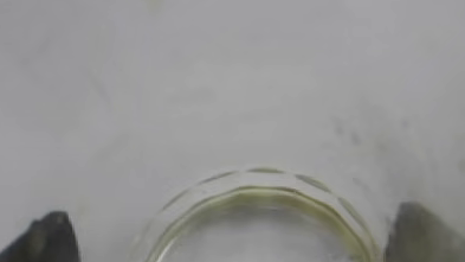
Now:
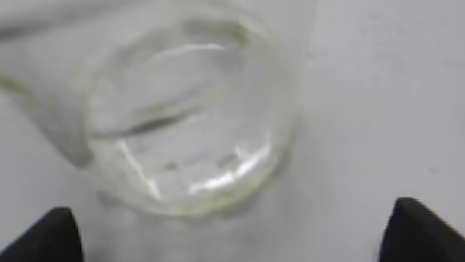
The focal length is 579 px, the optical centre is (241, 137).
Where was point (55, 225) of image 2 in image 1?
on the gripper
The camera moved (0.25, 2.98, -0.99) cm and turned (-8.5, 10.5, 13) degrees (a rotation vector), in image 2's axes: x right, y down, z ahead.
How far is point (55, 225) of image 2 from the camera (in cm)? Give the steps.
Match in image 1: it moves with the camera, so can't triangulate
Depth ≈ 10.8 cm
